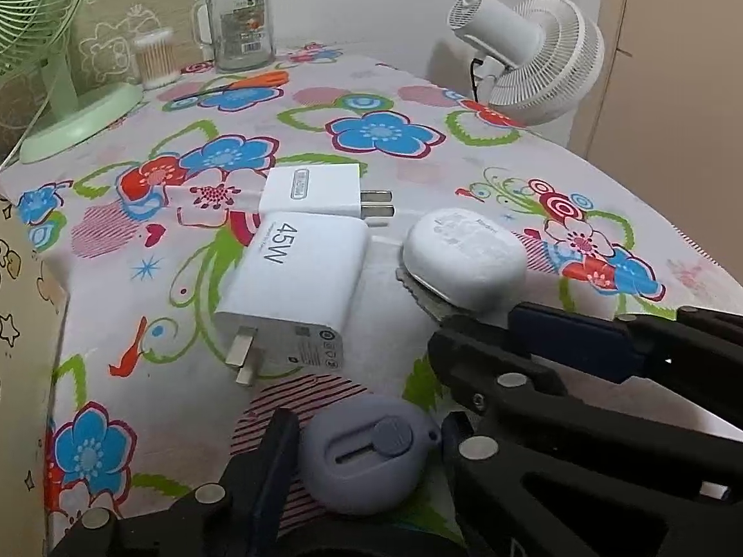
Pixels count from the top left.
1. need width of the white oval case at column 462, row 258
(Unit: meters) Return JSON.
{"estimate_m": 0.052}
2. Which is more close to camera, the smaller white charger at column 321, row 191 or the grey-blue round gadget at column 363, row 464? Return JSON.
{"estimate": "grey-blue round gadget"}
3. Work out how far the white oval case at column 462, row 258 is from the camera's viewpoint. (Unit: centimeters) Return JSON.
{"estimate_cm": 15.1}
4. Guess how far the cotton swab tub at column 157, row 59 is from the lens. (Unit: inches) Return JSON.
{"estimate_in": 14.5}
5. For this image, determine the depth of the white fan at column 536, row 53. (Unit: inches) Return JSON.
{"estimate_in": 21.0}
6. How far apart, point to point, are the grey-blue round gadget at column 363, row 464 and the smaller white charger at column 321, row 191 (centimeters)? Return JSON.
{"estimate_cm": 11.8}
